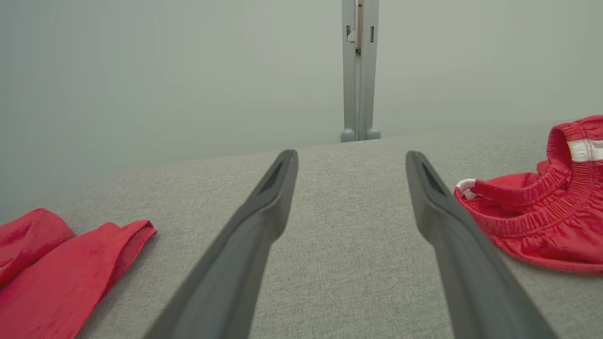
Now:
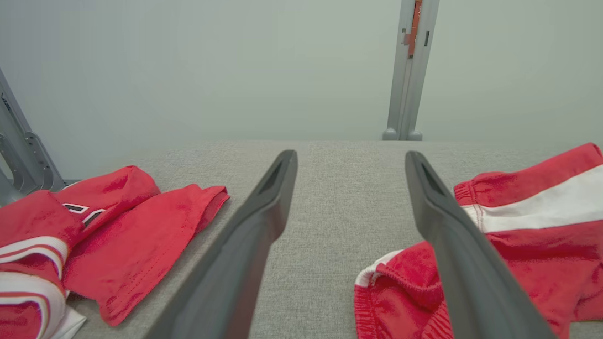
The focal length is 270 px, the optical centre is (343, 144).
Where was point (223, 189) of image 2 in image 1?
[146, 224]
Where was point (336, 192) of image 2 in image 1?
hidden
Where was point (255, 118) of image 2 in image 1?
[201, 133]
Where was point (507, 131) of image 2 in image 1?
[461, 119]
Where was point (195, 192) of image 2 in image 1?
[110, 233]
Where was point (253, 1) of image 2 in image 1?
[182, 8]
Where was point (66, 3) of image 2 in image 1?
out of view
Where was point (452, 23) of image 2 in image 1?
[395, 17]
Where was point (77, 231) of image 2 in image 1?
out of view
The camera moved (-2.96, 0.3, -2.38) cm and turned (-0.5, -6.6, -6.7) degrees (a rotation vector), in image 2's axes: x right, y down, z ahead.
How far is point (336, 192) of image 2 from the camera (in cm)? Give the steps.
Match in image 1: hidden, so can't triangulate
Estimated depth ≈ 30.8 cm
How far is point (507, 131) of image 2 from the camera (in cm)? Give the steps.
Match in image 1: (461, 119)
Lens distortion: small
With the camera's turn undone = (461, 119) rotated by (0.5, 6.6, 6.7) degrees = (503, 132)
Parallax in x = 503 - 507 = -4 px, too small to triangulate
Estimated depth ≈ 75.9 cm
